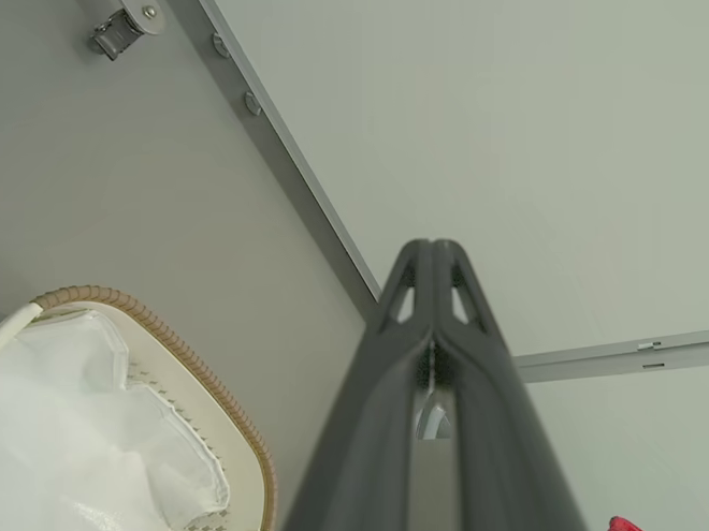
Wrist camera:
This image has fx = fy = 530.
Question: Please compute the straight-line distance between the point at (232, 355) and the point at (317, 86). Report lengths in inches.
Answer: About 14.8 in.

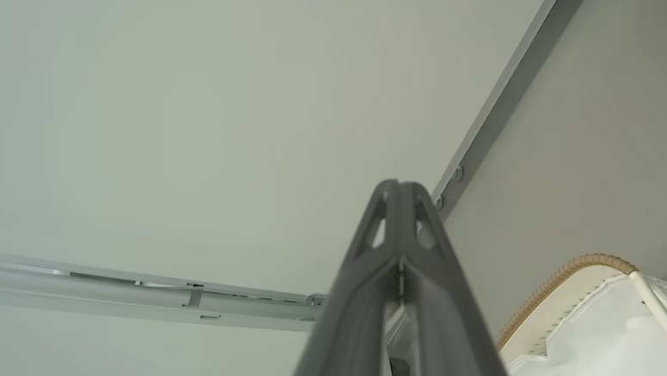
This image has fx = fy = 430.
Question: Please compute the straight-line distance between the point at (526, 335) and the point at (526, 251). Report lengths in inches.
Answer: About 8.9 in.

